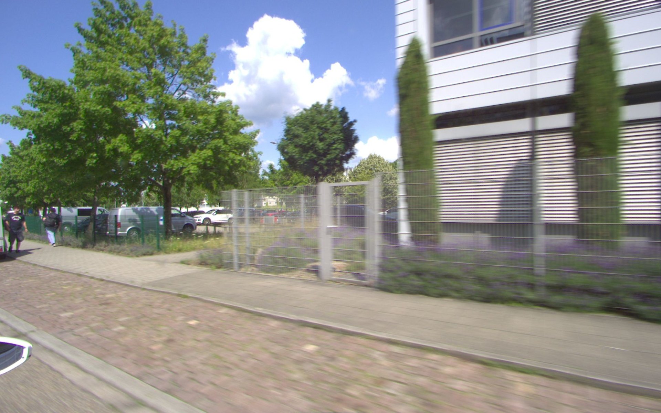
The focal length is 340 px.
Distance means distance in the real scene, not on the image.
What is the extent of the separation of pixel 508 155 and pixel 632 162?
82.1 inches

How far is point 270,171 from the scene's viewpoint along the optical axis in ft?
96.0

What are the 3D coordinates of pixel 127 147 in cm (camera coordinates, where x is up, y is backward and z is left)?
(227, -1222, 737)

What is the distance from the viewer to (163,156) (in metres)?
15.5

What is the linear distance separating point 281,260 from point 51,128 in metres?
10.4

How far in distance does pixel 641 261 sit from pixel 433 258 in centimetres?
249

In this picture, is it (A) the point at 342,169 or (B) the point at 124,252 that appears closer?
(B) the point at 124,252

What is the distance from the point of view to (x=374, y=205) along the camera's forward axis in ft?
19.5

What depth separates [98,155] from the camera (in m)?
14.5

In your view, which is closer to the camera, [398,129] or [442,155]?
[398,129]

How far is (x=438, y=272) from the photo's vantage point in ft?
17.0

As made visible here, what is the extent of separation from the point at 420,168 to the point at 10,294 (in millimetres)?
8265

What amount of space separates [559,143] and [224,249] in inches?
334

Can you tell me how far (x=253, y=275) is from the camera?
24.6 feet

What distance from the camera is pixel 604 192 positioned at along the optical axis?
527 centimetres

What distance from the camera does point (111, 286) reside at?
23.1ft

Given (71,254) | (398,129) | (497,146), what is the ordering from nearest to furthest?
(398,129), (497,146), (71,254)

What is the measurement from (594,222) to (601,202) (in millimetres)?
316

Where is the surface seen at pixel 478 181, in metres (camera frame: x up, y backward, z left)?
(0.68, -7.66, -3.33)

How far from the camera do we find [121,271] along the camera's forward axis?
27.2ft

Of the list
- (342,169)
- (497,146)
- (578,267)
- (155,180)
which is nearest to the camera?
(578,267)

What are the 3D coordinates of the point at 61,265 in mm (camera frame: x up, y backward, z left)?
(-1455, -9612, 7676)
